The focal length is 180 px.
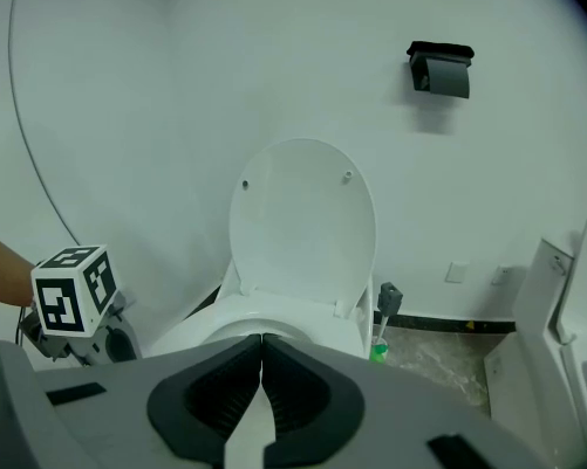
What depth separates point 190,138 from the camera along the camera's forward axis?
0.77m

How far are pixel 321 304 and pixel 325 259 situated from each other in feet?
0.38

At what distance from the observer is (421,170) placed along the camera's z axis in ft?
1.79

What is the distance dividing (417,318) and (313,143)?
905 mm

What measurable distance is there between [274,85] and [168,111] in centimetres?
56.7

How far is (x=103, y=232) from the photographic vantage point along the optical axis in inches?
17.38

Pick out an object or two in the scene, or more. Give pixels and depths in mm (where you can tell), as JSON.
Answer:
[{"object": "paper holder", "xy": [439, 68]}, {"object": "raised lid", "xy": [302, 218], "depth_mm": 406}]

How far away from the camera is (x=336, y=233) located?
1.256 feet

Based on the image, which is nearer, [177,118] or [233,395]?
[233,395]

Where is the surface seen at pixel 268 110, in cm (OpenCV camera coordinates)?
(-8.1, -49.3, 62.2)

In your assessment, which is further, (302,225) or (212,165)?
(212,165)

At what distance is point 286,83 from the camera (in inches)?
22.11

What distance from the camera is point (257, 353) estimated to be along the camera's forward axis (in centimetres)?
9.2

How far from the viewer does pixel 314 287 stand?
1.384 ft

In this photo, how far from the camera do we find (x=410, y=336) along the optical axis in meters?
0.73

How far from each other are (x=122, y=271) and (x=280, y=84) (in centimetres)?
98.3

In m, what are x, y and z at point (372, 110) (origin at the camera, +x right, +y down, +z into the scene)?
(0.275, -0.416, 0.525)

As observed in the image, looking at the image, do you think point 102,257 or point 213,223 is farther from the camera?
point 213,223
